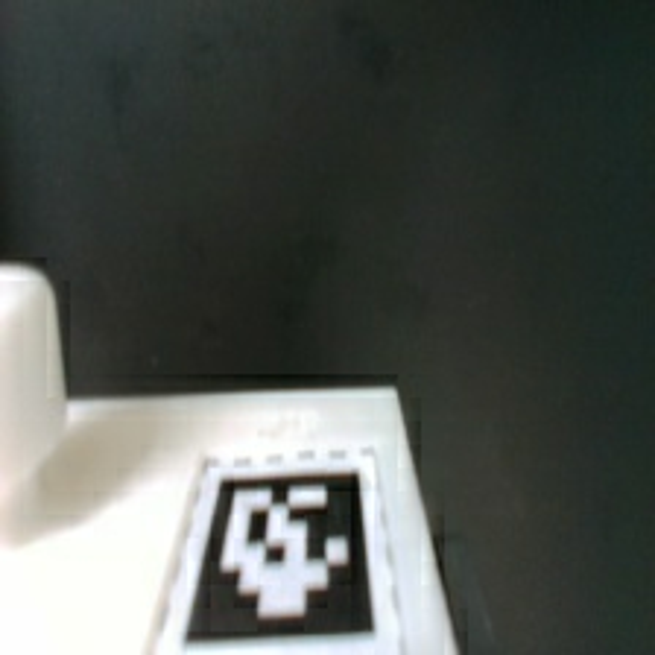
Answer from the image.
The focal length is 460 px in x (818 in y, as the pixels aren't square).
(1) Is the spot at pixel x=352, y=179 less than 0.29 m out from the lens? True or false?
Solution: true
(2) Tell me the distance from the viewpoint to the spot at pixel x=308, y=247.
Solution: 0.127 m
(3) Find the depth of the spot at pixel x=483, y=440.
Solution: 0.136 m
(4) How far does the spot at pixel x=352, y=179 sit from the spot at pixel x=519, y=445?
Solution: 0.066 m
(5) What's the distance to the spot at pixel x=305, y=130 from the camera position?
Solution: 0.121 m
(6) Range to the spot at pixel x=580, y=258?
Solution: 0.128 m
